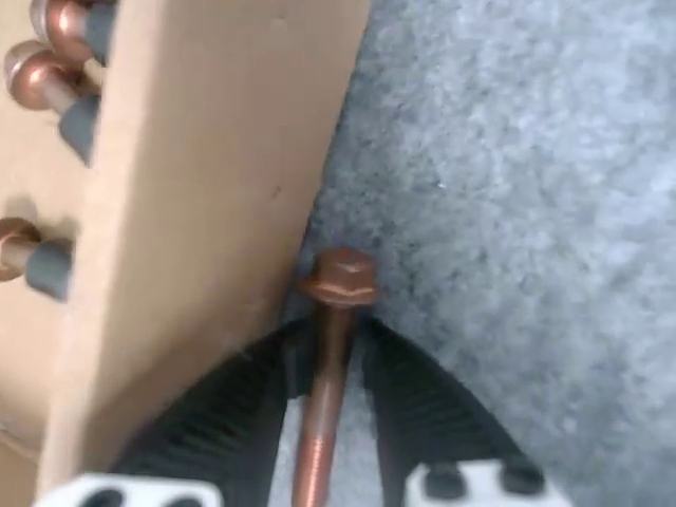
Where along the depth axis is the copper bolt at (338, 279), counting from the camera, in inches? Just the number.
4

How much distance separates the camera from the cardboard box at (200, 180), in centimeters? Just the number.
7

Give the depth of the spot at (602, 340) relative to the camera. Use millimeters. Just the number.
105

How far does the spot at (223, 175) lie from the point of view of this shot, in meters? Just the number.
0.08

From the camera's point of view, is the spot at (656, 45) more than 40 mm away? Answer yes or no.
yes

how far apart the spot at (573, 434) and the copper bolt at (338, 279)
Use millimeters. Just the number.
64

